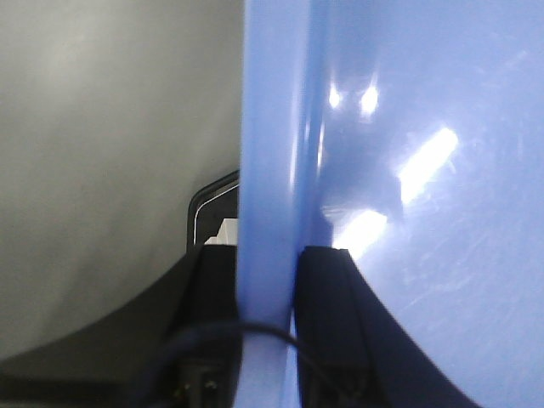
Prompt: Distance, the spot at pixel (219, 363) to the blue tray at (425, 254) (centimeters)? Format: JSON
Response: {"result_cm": 10.0}

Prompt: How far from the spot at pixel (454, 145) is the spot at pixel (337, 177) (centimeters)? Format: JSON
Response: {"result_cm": 3.9}

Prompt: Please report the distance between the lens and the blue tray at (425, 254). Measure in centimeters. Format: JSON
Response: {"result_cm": 14.9}

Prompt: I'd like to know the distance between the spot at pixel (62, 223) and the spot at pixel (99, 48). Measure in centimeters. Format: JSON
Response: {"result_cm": 41.3}

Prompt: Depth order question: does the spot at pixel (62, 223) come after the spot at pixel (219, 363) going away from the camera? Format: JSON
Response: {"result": true}

